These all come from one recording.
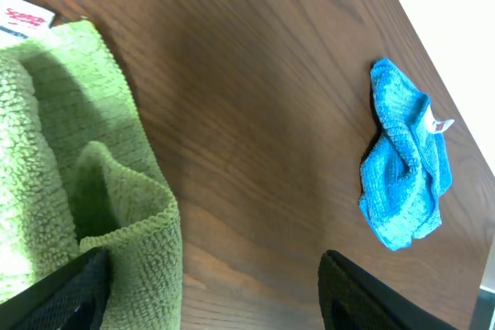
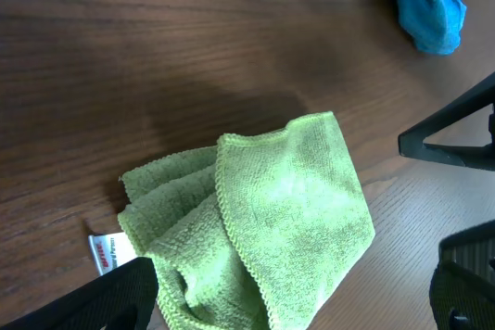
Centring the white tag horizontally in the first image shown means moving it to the left.
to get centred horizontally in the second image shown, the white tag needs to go right.
